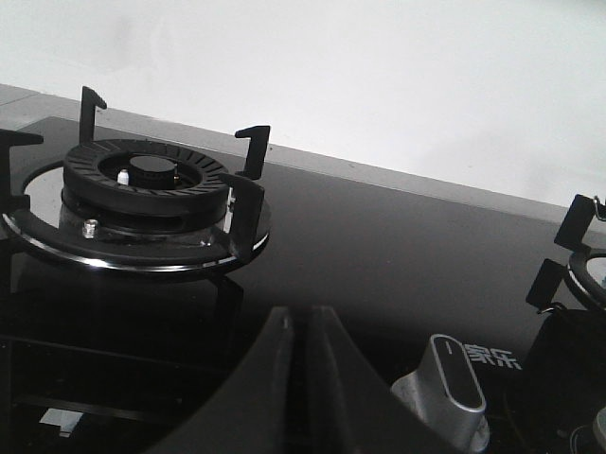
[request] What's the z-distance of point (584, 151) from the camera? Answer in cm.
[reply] About 60.6cm
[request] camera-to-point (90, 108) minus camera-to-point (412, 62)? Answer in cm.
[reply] About -18.6cm
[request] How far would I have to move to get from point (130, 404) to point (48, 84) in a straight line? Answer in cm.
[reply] About 50.2cm
